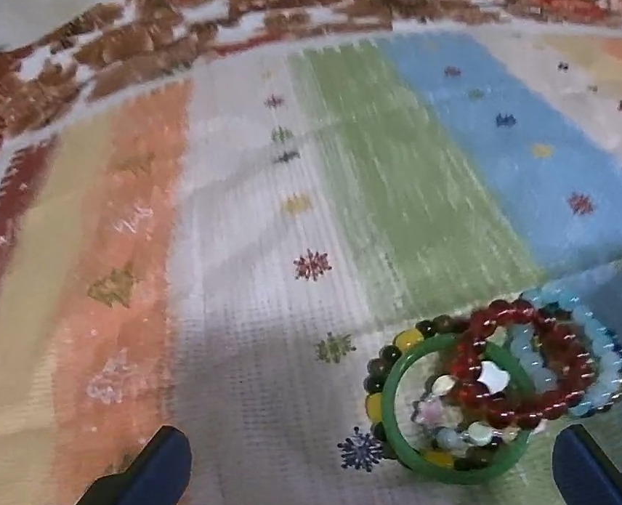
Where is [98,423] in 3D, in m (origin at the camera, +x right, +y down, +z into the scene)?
(-0.123, 0.091, 0.219)

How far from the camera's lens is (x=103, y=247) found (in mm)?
320

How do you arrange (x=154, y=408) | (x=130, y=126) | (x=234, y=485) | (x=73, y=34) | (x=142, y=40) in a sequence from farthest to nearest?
(x=73, y=34)
(x=142, y=40)
(x=130, y=126)
(x=154, y=408)
(x=234, y=485)

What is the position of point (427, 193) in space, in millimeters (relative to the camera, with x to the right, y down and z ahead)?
(80, -42, 302)

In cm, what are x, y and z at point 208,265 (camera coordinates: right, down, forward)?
(-6.6, 0.7, 28.6)

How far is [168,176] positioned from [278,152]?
0.318 ft

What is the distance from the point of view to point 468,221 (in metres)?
0.278

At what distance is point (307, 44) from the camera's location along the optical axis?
527 mm

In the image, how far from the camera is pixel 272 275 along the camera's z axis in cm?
27.1

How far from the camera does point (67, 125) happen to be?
20.15 inches

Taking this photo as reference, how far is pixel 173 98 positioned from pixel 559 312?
451 mm

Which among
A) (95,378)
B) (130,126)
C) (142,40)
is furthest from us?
(142,40)

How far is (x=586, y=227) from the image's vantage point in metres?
0.258

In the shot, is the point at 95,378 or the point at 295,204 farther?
the point at 295,204

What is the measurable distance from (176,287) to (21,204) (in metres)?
0.271

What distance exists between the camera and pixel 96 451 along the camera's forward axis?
207mm

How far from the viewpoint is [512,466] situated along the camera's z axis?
0.170m

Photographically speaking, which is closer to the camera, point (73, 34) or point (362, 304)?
point (362, 304)

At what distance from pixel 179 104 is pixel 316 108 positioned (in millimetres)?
166

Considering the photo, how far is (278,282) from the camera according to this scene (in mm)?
266

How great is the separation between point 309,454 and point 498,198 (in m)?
0.210

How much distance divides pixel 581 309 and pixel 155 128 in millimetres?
419
